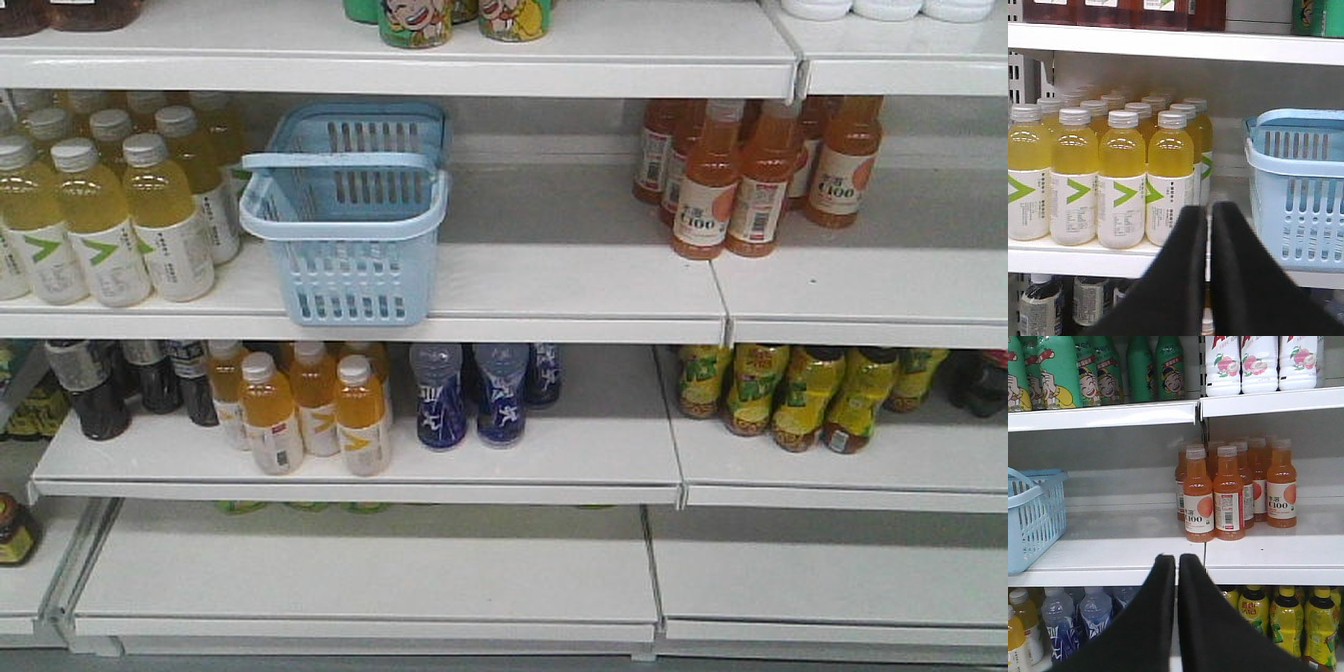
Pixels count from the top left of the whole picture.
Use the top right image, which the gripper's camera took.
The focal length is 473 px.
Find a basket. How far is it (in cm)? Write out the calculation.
Location: (1324, 219)
Edge pixels: (1323, 270), (1328, 110)
Size in pixels = sqrt((1328 - 1323)^2 + (270 - 110)^2) = 160 px
True size ≈ 20.4 cm
Depth = focal length * true size / size in pixels = 473 * 20.4 / 160 = 60.3 cm
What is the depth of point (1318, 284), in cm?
61.9
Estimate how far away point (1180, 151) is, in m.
0.634
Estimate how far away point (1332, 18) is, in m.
0.654
